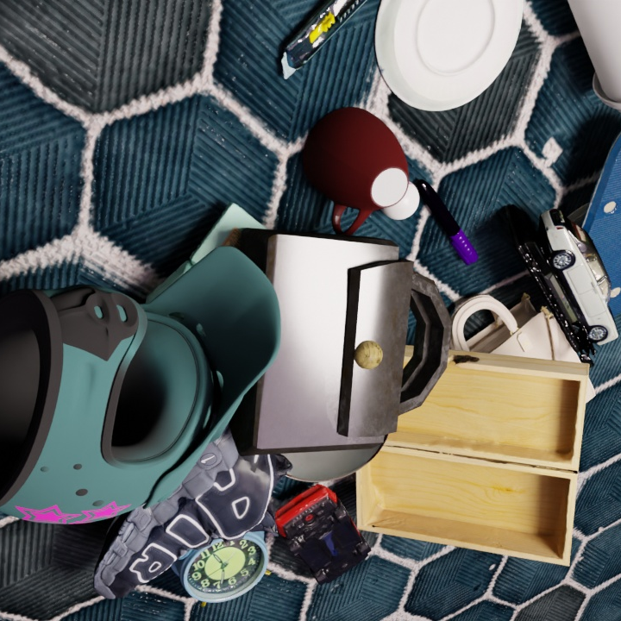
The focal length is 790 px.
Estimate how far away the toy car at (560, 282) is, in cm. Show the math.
Edges: (511, 204), (592, 365)
Actual span across the line of sight ≈ 19.7 cm
Span in the image = sqrt((592 - 511)^2 + (365 - 204)^2) = 180 px
Depth = focal length * actual span / span in the image = 790 * 19.7 / 180 = 86.5 cm
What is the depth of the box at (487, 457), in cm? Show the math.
Edges: (358, 471), (577, 496)
Actual span across the line of sight ≈ 24.7 cm
Span in the image = sqrt((577 - 358)^2 + (496 - 471)^2) = 220 px
Depth = focal length * actual span / span in the image = 790 * 24.7 / 220 = 88.7 cm
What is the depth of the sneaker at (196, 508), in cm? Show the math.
Edges: (109, 599), (276, 457)
Actual span across the line of sight ≈ 22.5 cm
Span in the image = sqrt((276 - 109)^2 + (599 - 457)^2) = 219 px
Depth = focal length * actual span / span in the image = 790 * 22.5 / 219 = 81.2 cm
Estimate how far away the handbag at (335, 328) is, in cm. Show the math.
Edges: (338, 237), (338, 450)
Actual span across the line of sight ≈ 19.1 cm
Span in the image = 450 - 237 = 213 px
Depth = focal length * actual span / span in the image = 790 * 19.1 / 213 = 70.8 cm
